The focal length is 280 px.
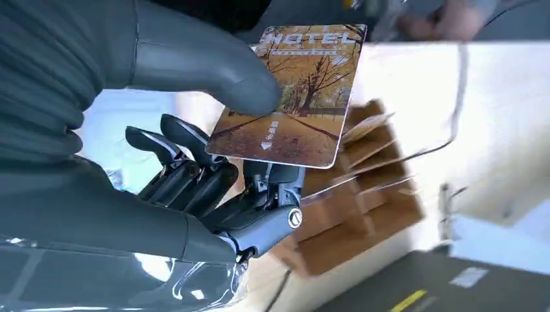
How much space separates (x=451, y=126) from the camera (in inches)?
23.52

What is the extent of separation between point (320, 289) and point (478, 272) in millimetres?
267

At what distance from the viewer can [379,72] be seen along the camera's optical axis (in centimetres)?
45.6

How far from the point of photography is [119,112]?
11.11 inches

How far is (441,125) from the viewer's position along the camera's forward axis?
577 mm

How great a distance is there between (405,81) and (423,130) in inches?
4.53

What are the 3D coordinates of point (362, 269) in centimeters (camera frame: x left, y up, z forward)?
(-17.2, -21.9, 55.1)

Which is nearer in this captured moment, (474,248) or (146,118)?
(146,118)

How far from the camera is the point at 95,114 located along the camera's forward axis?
27.2 centimetres

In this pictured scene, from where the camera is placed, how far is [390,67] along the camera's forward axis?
0.467 meters

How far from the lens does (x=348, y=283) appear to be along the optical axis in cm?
53.9

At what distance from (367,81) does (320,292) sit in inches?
14.68

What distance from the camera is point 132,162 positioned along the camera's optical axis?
0.985 ft

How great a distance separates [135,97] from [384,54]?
0.377 metres

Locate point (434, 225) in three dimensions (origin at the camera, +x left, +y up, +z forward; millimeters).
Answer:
(-373, -159, 653)

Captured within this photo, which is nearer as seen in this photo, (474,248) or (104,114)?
(104,114)

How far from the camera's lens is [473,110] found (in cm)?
62.7

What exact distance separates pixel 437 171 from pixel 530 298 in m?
0.280

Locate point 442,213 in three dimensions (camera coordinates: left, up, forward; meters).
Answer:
(-0.395, -0.131, 0.659)

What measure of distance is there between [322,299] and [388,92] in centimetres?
38.7
